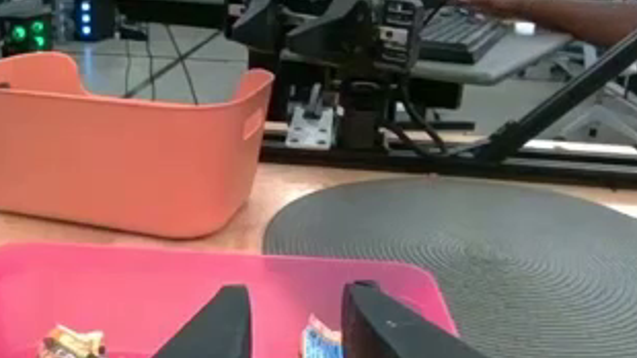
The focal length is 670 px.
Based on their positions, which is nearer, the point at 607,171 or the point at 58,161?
the point at 58,161

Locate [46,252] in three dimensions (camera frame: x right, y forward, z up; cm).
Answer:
(-16.1, 37.6, -4.3)

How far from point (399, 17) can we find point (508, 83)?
0.518 meters

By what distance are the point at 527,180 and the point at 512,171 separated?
1.8cm

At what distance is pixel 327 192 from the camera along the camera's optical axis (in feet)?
2.266

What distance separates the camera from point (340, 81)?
0.770m

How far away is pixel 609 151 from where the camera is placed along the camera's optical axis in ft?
2.809

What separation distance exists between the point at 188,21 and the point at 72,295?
0.990m

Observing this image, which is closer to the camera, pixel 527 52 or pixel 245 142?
pixel 245 142

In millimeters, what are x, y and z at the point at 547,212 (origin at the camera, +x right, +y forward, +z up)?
(219, 678, -33)

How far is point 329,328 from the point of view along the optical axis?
0.397 metres

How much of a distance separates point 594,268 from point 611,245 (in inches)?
2.36

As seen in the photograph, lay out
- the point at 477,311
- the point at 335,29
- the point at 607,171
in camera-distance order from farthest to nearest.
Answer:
the point at 607,171, the point at 335,29, the point at 477,311

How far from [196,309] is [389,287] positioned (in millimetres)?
114

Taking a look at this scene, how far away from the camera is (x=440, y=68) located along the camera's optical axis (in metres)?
1.038

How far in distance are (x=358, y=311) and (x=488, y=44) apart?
1.140 meters

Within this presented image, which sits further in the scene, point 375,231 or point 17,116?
point 375,231

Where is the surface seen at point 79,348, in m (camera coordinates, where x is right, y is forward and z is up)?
(-0.132, 0.351, -0.093)

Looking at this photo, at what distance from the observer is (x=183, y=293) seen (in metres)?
0.390

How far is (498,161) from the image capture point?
780mm

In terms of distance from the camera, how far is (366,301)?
0.100 meters

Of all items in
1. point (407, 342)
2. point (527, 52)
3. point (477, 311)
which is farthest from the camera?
point (527, 52)

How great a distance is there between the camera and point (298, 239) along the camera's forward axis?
0.576 m
